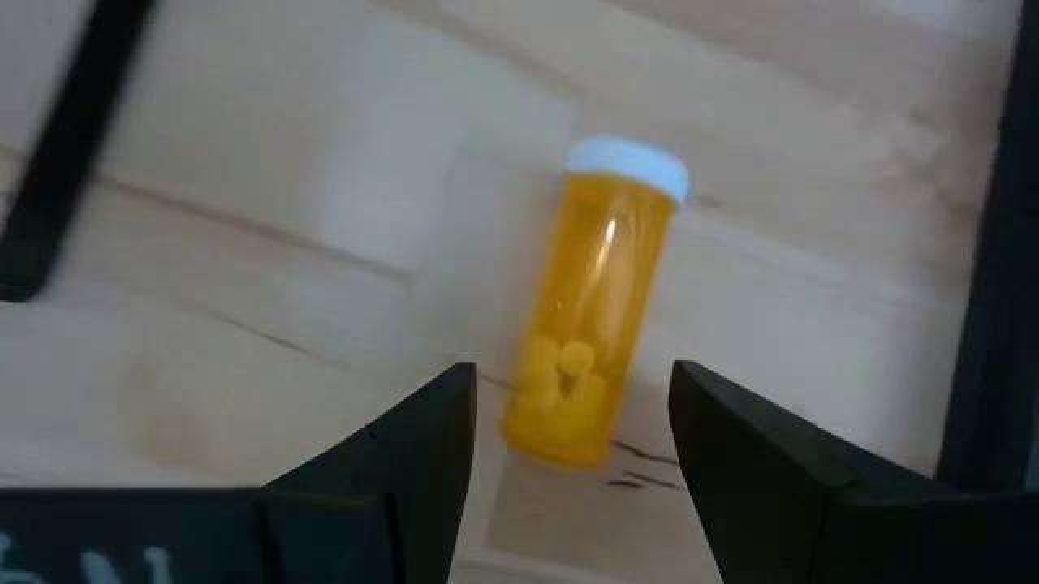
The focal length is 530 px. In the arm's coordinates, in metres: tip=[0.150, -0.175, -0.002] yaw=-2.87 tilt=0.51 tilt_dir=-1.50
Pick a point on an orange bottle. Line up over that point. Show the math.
Orange bottle: pixel (593, 317)
Going straight down, the gripper lands at: (577, 384)
Gap right in the picture ≈ 0.003 m
Gap up in the picture ≈ 0.014 m
Picture right, in the arm's axes = (cos(yaw), sin(yaw)) = (cos(-2.87), sin(-2.87)) = (-0.963, -0.268)
Picture up, in the arm's axes = (-sin(yaw), cos(yaw)) = (0.268, -0.963)
Move = gap right * picture right + gap up * picture up = 0.003 * (-0.963, -0.268) + 0.014 * (0.268, -0.963) = (0.001, -0.014) m
Target = tip + move = (0.150, -0.175) + (0.001, -0.014) = (0.151, -0.189) m
Length of the move = sqrt(0.001^2 + (-0.014)^2) = 0.014 m
Lined up before moving (within 0.02 m)? 0.014 < 0.02, so yes
